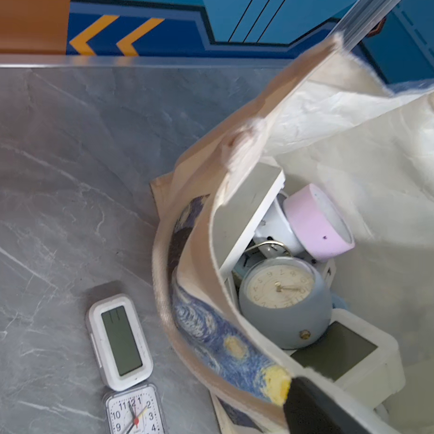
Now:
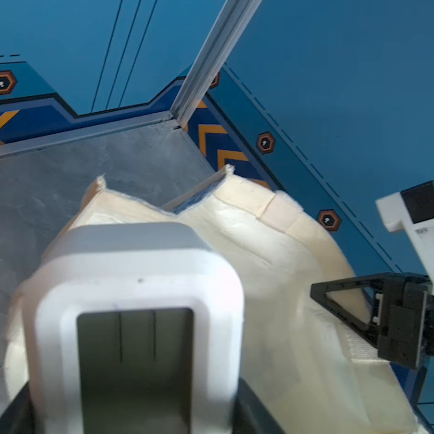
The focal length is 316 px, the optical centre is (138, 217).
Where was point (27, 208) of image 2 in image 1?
[156, 118]
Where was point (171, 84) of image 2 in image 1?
[318, 27]
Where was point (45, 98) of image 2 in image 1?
[192, 10]
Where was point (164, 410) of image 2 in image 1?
moved
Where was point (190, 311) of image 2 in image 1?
moved
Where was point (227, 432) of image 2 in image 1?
moved
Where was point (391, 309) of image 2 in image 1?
out of view
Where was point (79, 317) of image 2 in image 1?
moved
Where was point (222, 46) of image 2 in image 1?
out of view
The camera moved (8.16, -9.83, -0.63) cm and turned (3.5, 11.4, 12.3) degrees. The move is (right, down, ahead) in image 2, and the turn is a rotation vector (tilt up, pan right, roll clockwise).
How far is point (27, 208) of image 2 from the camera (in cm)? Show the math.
In image 1: (156, 118)
Lens distortion: small, but non-square pixels can throw off triangulation
Depth by eye ≈ 52.8 cm
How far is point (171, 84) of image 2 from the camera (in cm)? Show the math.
In image 1: (318, 27)
Lens distortion: small, but non-square pixels can throw off triangulation
Depth by eye ≈ 74.9 cm
